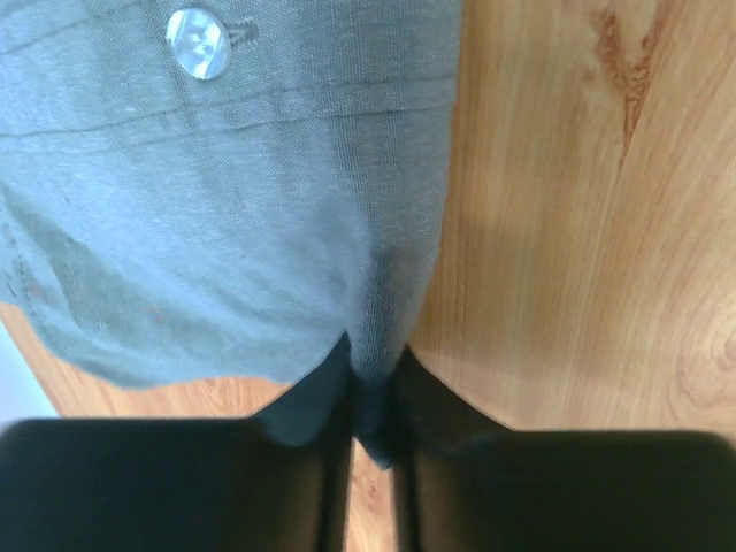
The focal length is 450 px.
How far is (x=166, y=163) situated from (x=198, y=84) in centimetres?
3.0

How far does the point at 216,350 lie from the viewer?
188 mm

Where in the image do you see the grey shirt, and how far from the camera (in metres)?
[231,220], 0.140 metres

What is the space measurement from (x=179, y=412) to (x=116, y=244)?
0.155m

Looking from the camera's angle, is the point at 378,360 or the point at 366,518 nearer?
the point at 378,360

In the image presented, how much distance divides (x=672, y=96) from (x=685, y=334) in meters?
0.051

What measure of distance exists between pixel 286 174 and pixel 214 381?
0.515 ft

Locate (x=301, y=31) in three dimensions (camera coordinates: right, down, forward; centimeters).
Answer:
(-1.7, -5.6, 10.0)

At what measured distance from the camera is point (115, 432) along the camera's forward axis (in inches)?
1.29

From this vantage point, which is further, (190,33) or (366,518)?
(366,518)

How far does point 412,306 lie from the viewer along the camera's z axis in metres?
0.117

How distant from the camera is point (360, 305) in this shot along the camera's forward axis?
0.117m

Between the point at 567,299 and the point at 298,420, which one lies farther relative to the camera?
the point at 567,299

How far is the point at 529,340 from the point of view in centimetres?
12.1

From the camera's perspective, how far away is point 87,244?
0.190 m

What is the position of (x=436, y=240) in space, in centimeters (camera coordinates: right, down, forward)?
(1.6, -1.0, 11.7)

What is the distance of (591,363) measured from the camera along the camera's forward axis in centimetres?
11.4

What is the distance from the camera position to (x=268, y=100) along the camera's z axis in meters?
0.113
